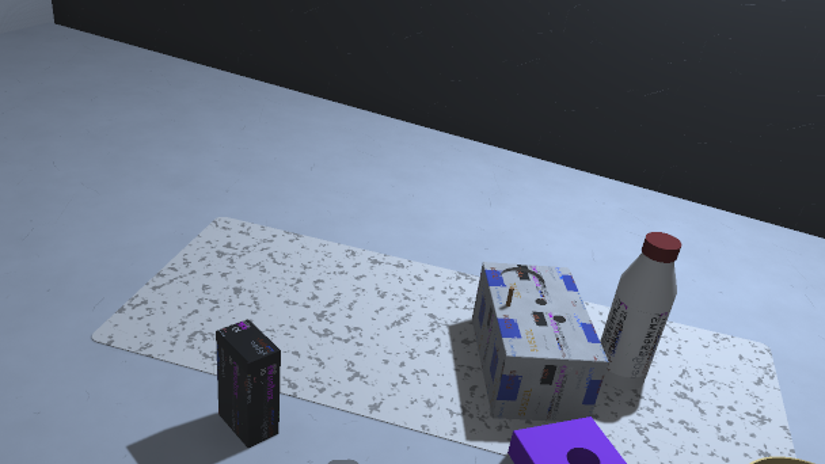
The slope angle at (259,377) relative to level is 90°.
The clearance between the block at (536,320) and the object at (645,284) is 2.3 centimetres.
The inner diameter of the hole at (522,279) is 4.3 centimetres.
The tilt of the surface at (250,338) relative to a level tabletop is 0°.
